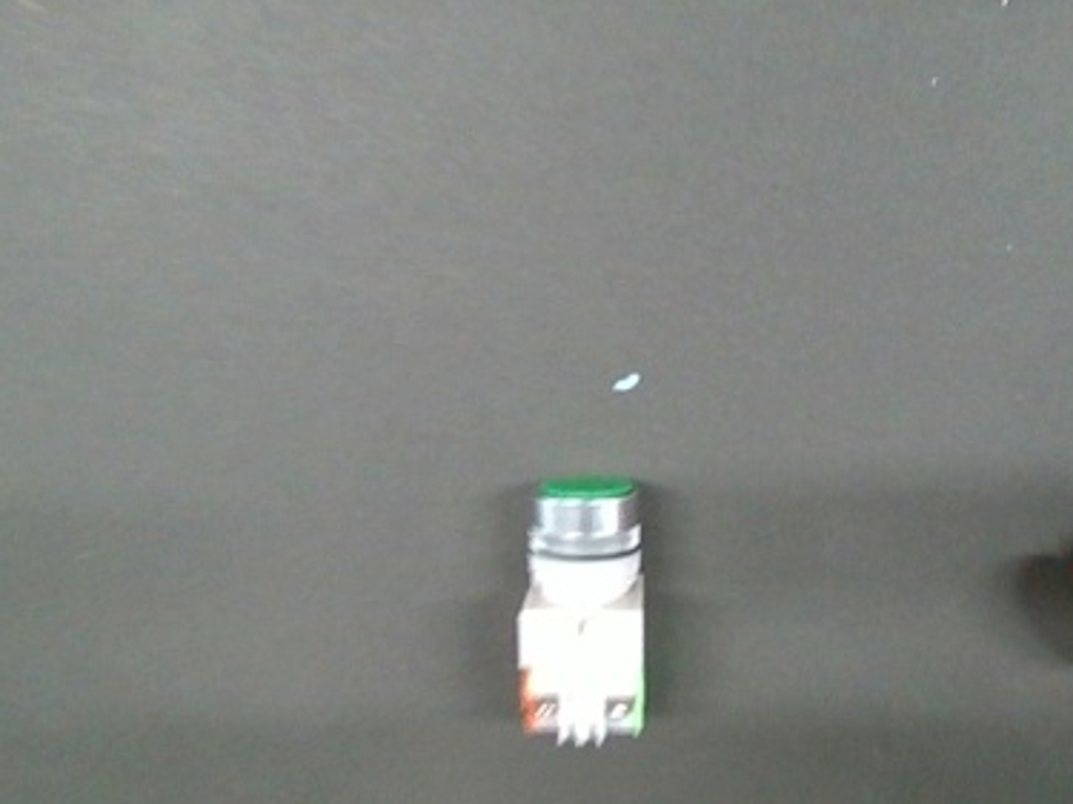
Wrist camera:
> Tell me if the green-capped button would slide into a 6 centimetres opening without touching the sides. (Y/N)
Y.
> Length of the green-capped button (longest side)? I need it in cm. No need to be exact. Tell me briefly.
That's around 7 centimetres.
